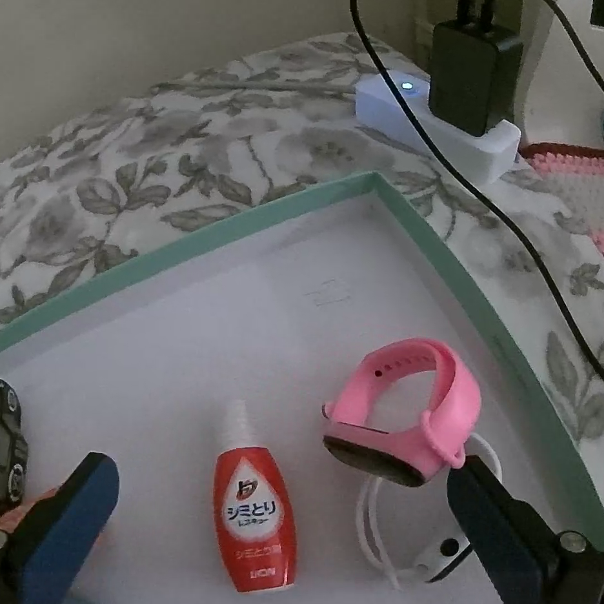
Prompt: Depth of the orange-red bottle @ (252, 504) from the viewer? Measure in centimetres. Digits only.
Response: 12.7

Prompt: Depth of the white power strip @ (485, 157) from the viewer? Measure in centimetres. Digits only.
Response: 19.6

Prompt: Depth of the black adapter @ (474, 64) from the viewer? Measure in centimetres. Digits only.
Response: 15.5

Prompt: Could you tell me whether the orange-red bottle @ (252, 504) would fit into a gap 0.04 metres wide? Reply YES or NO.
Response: YES.

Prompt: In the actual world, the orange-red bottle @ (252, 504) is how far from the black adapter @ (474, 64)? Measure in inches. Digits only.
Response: 9.2

